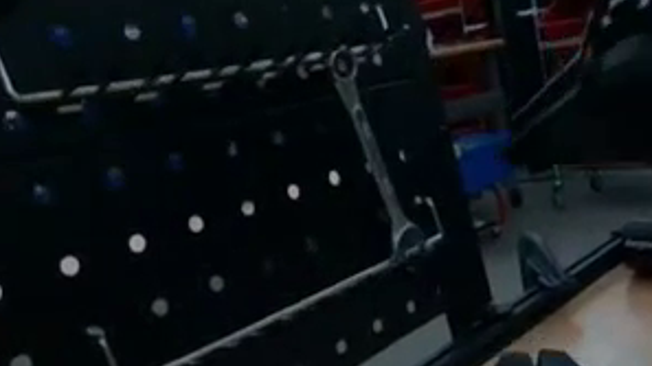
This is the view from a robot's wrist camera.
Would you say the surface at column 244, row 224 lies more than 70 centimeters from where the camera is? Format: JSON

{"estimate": false}

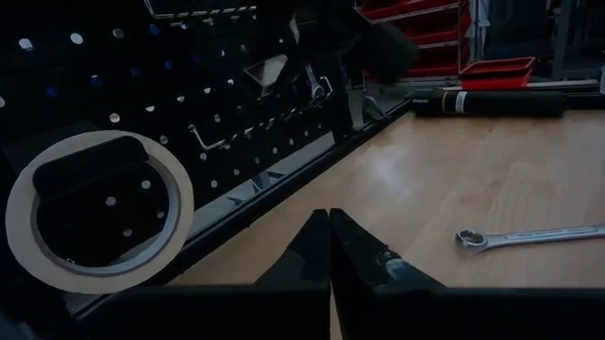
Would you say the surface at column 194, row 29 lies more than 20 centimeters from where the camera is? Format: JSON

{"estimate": true}

